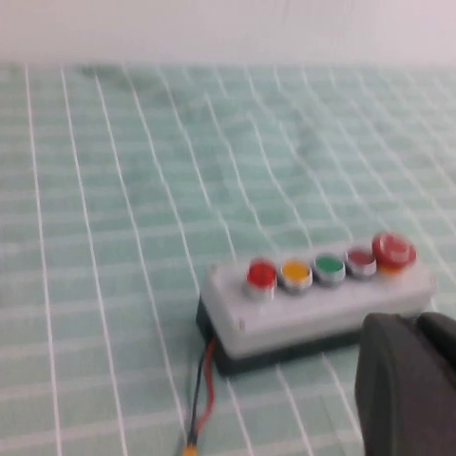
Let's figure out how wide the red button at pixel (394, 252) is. 1.5 inches
